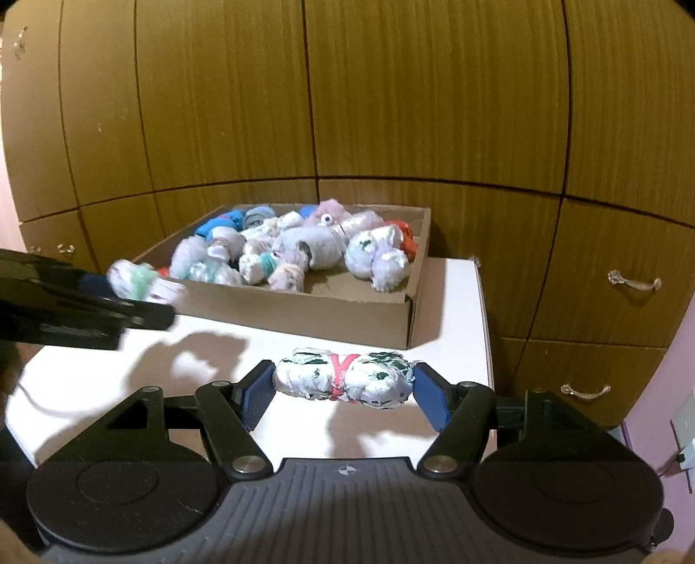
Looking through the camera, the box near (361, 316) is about 22.5 centimetres away.
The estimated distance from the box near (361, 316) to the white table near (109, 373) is 22.9 centimetres.
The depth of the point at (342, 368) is 12.0 centimetres.
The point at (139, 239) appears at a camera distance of 56.2 centimetres.
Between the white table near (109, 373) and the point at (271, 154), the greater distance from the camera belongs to the point at (271, 154).
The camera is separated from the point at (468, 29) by 25.8 centimetres.
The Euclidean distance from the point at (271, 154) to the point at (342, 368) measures 38.2 centimetres.
